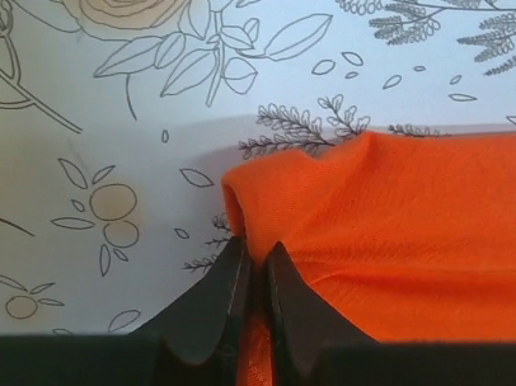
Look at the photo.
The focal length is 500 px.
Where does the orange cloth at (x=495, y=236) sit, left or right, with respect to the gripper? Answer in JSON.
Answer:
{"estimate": "right"}
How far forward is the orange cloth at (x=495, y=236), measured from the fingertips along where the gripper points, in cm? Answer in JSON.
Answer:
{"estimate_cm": 1.0}
